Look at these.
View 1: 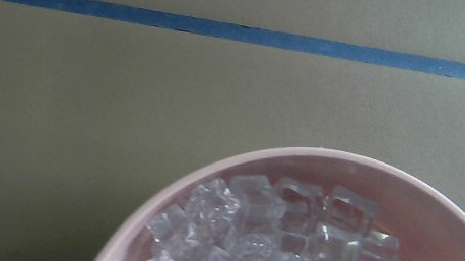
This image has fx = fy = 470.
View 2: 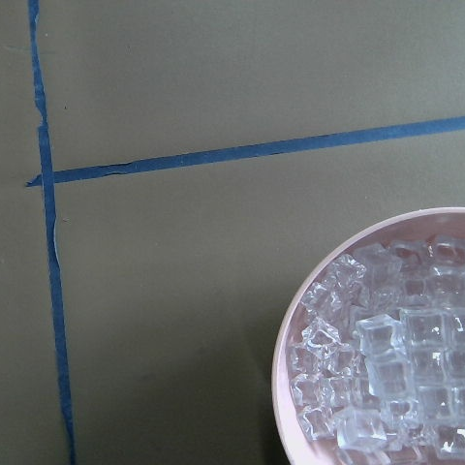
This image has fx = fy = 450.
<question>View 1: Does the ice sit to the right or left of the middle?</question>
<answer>right</answer>
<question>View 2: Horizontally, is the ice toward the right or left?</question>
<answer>right</answer>
